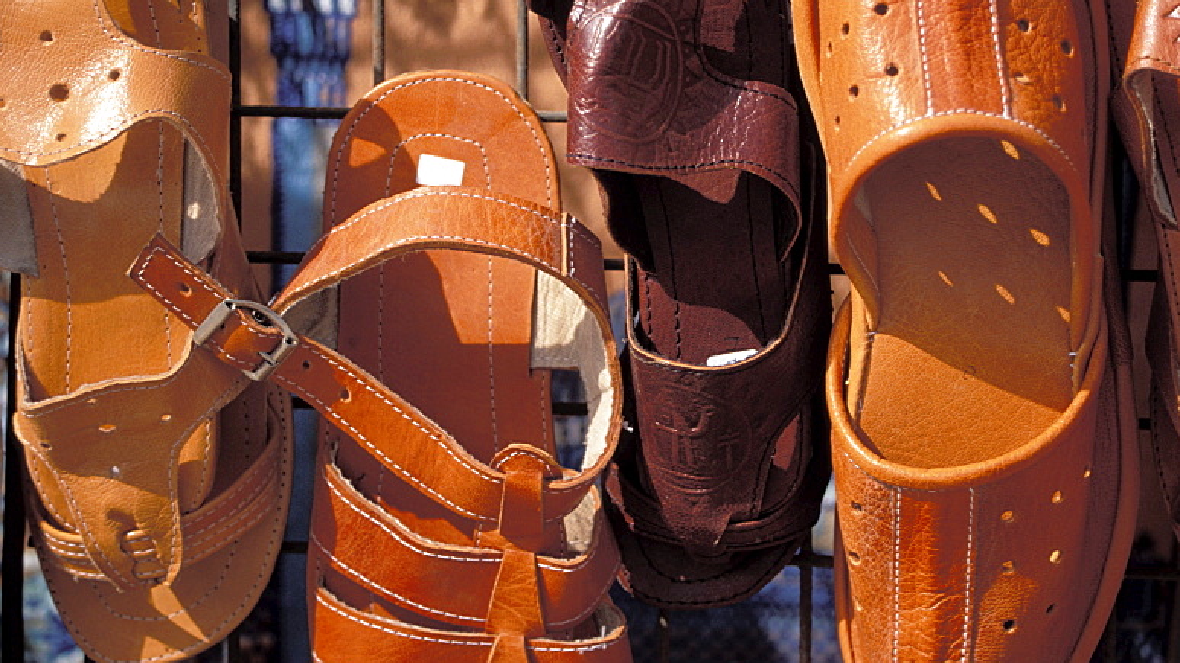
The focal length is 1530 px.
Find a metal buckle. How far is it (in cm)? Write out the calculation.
Location: (262, 320)
Endpoints: (209, 313), (291, 351)
Span in the image = √((291 - 209)² + (351 - 313)²) = 90 px
Real span ≈ 3.2 cm
Distance from the camera = focal length · real span / span in the image = 1530 · 3.2 / 90 = 54.4 cm
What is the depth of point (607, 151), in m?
0.515
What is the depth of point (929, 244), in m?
0.538
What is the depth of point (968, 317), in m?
0.540
